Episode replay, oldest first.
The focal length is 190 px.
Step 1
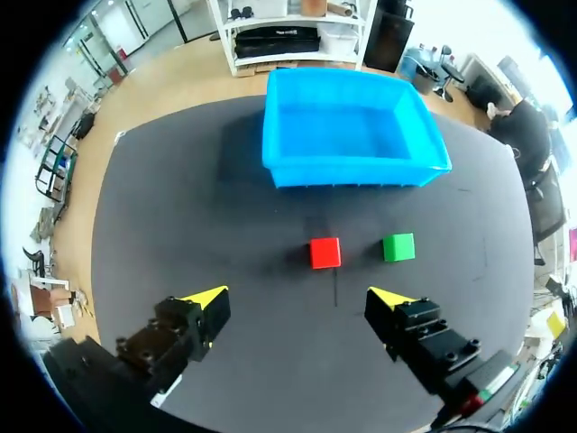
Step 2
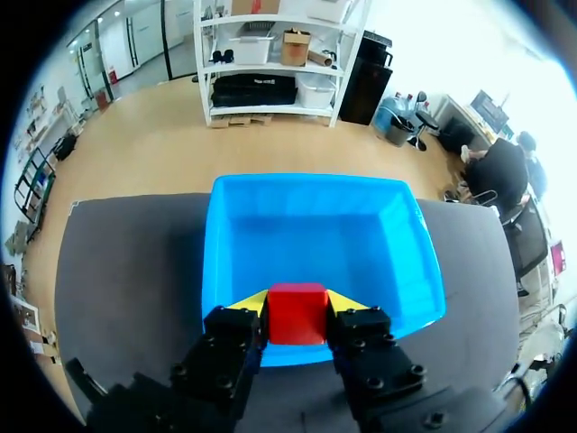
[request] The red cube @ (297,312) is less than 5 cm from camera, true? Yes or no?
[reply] no
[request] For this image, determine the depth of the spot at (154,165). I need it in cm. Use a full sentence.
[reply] The spot at (154,165) appears at a camera distance of 109.4 cm.
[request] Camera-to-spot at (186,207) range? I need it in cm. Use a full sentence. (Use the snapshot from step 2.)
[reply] The spot at (186,207) appears at a camera distance of 23.4 cm.
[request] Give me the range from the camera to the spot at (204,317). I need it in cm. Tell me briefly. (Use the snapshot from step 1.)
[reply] The depth at the spot at (204,317) is 7.4 cm.
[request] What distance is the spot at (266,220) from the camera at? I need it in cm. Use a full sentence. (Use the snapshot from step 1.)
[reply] The camera sees the spot at (266,220) at a depth of 23.2 cm.
